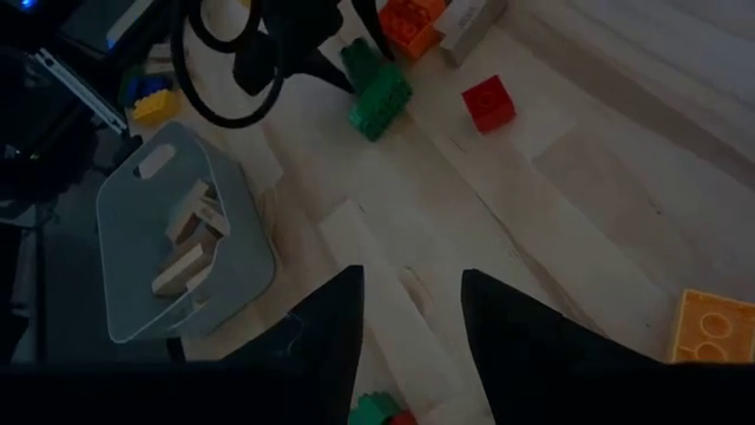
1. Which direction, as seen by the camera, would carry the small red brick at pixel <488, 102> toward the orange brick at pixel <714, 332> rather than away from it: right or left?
Right
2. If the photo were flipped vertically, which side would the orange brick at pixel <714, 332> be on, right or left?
Right
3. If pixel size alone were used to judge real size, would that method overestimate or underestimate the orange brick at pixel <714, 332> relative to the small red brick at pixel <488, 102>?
Overestimate
